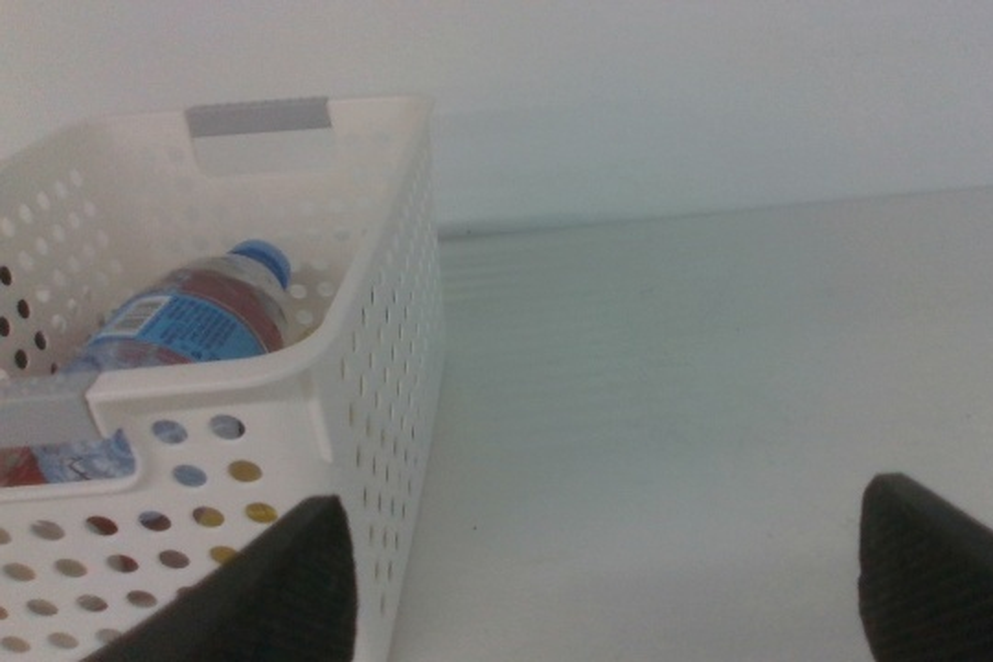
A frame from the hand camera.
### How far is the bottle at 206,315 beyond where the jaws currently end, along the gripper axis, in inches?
7.7 inches from the fingertips.

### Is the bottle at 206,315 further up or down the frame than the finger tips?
In the frame, the bottle at 206,315 appears further up.

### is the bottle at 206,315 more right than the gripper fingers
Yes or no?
no

